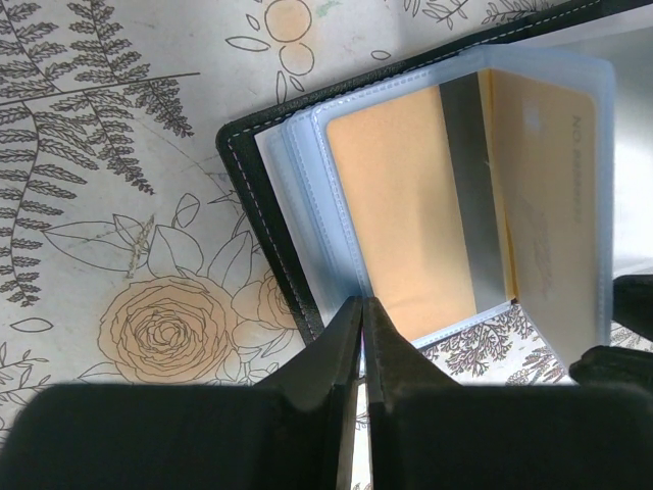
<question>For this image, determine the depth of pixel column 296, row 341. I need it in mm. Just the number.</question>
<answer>154</answer>
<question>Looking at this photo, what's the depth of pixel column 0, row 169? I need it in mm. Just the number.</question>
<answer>115</answer>
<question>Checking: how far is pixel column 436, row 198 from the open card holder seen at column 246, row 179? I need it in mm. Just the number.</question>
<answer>57</answer>
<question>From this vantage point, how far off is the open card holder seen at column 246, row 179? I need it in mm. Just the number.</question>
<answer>126</answer>
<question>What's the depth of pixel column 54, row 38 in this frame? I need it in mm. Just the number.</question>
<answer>109</answer>
